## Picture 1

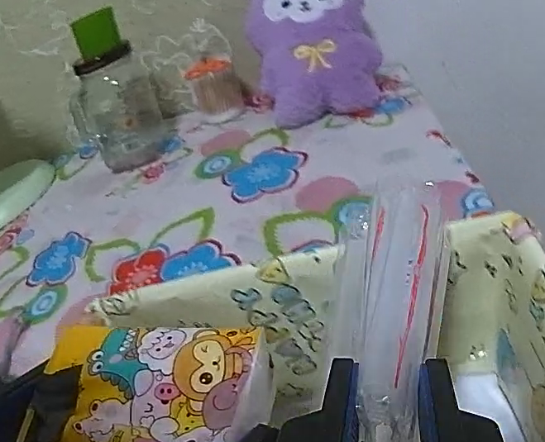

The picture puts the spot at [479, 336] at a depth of 22.0 centimetres.
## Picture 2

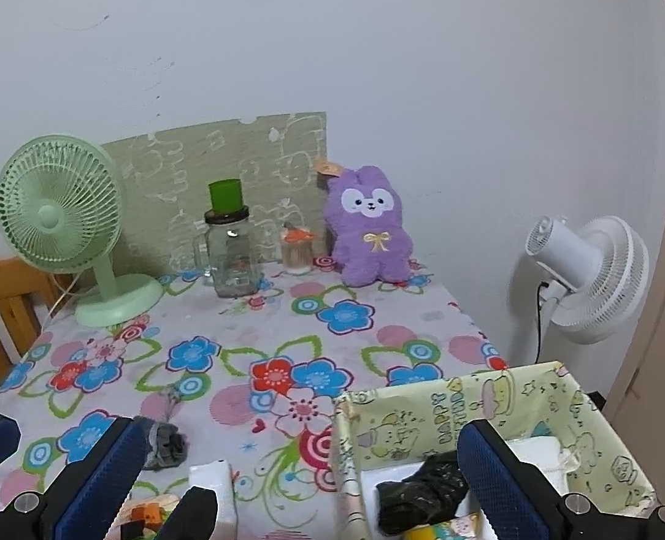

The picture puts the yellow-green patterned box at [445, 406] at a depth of 26.3 centimetres.
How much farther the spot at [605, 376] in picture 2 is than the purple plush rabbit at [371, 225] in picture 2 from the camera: 48.1 centimetres.
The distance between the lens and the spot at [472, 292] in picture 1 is 20.7 centimetres.
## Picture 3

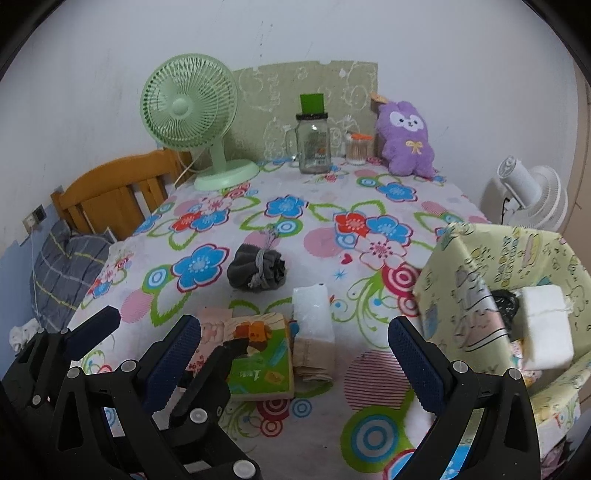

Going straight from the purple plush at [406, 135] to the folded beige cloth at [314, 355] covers 50.3 centimetres.
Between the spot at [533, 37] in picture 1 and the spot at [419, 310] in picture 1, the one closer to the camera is the spot at [419, 310] in picture 1.
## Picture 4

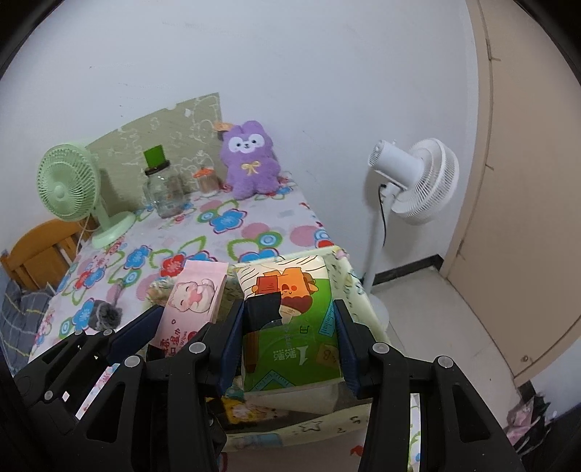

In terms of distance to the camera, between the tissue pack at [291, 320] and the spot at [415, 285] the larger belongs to the spot at [415, 285].
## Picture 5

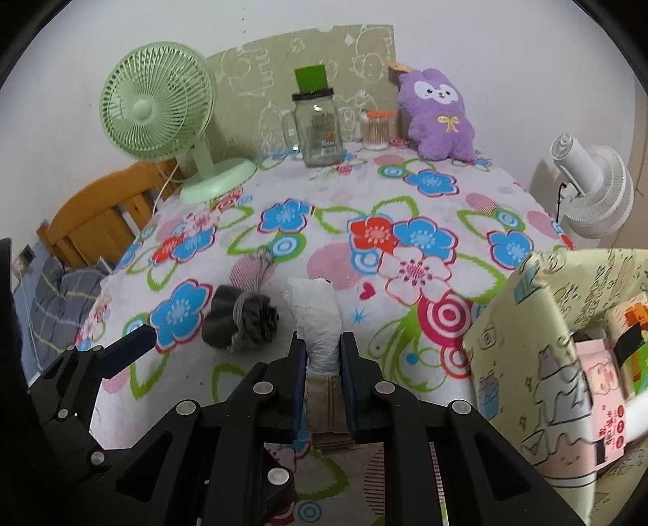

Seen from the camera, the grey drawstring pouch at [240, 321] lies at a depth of 16.7 centimetres.
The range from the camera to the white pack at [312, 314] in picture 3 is 19.8 centimetres.
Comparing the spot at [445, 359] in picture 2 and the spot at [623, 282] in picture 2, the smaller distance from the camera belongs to the spot at [445, 359] in picture 2.
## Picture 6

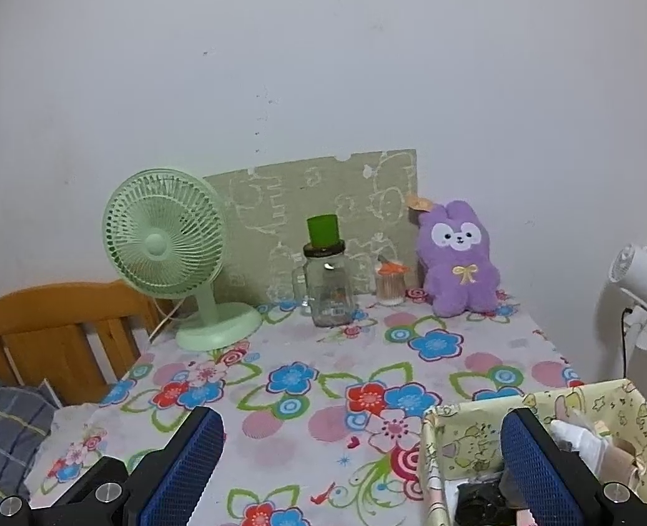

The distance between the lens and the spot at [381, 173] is 72.6 centimetres.
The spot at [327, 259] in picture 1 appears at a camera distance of 20.4 centimetres.
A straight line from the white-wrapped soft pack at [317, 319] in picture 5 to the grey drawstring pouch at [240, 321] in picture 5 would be 7.0 centimetres long.
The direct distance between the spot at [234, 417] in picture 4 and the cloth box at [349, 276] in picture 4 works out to 15.8 centimetres.
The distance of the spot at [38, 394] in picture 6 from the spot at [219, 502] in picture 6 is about 88.6 centimetres.
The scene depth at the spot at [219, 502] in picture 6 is 32.4 centimetres.
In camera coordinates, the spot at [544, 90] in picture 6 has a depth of 63.7 centimetres.
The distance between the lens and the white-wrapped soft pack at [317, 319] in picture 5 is 12.4 centimetres.
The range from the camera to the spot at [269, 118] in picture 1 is 60.1 centimetres.
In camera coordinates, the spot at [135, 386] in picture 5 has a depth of 17.5 centimetres.
